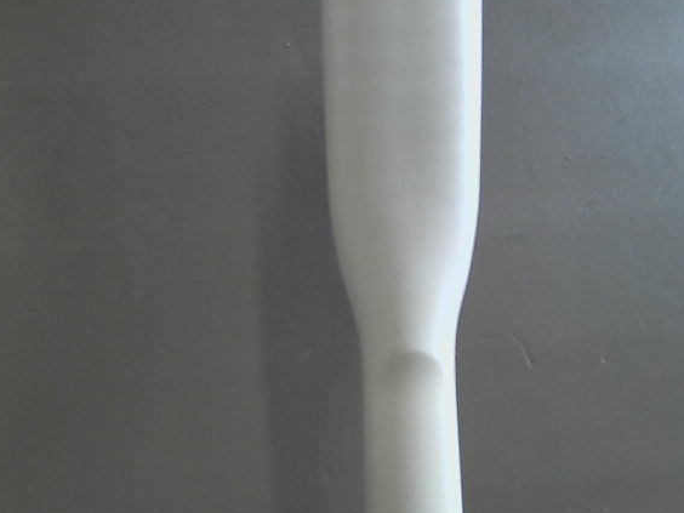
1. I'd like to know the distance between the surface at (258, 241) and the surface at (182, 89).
Approximately 85 millimetres.
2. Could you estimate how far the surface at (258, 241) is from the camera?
Approximately 293 millimetres.
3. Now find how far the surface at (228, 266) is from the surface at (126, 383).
About 80 millimetres.
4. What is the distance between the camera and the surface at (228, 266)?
It's 292 millimetres away.
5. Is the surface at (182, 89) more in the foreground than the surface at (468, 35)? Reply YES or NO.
NO
